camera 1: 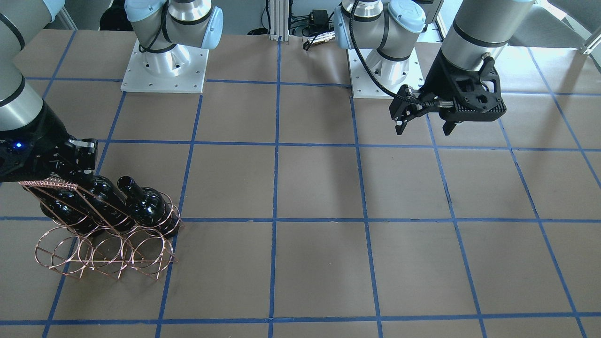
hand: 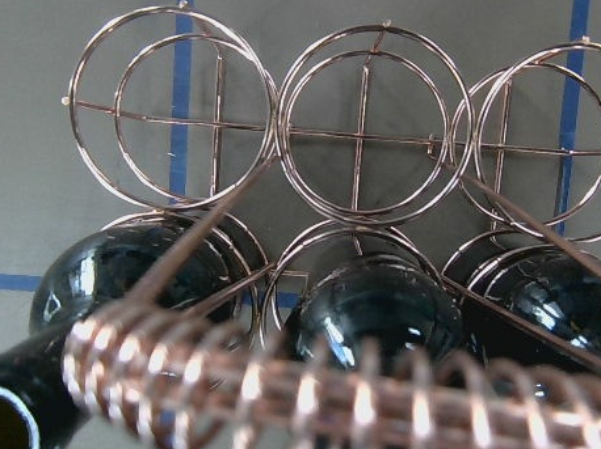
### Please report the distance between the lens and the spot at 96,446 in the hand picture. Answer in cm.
40.7 cm

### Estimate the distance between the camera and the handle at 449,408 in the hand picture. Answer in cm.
10.6 cm

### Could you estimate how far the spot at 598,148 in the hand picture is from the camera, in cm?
36.1 cm

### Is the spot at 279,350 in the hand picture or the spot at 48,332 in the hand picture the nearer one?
the spot at 48,332 in the hand picture

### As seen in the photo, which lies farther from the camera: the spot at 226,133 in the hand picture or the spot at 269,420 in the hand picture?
the spot at 226,133 in the hand picture

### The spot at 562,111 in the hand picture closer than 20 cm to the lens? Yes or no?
no

